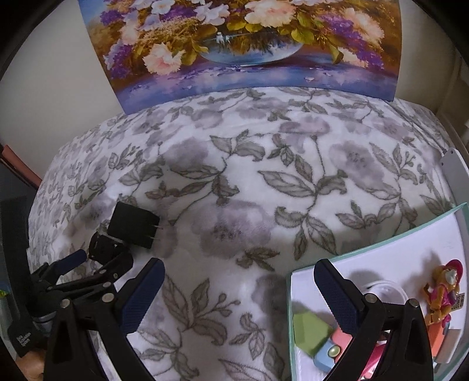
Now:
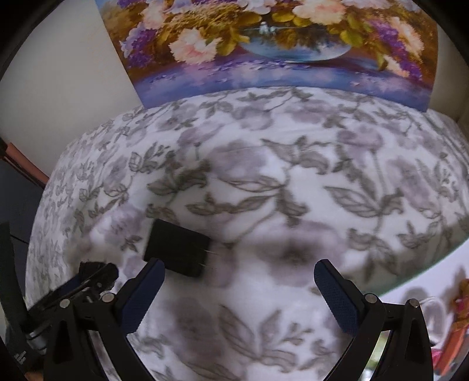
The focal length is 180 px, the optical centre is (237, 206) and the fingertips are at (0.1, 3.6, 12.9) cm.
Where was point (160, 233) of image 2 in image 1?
[120, 212]
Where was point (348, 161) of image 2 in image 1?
[285, 148]
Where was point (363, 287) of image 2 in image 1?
[293, 264]
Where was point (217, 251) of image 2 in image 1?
[163, 226]
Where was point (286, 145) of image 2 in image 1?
[227, 138]
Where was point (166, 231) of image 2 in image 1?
[125, 211]
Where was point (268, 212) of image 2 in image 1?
[204, 194]
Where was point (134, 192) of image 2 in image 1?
[109, 185]
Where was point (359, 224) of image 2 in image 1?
[290, 203]
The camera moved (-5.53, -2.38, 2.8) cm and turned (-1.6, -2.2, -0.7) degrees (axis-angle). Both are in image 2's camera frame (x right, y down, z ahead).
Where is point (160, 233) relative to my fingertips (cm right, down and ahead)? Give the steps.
Match in image 1: (120, 212)
Lens distortion: too large to triangulate
Depth by eye: about 14.6 cm
Right of the camera: about -6.7 cm
Down from the camera: about 2.4 cm
From the fingertips = (right, down, depth) - fingertips = (-6.7, 2.4, 14.6) - (0.1, 3.6, 12.9) = (-6.8, -1.2, 1.7) cm
Between the fingers? no
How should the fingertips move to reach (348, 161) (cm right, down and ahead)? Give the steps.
Match in image 1: (285, 148)
Lens distortion: too large to triangulate
Depth by eye: about 16.4 cm
Right of the camera: about 11.9 cm
Down from the camera: about -4.8 cm
From the fingertips = (right, down, depth) - fingertips = (11.9, -4.8, 16.4) - (0.1, 3.6, 12.9) = (11.8, -8.4, 3.5) cm
Between the fingers? no
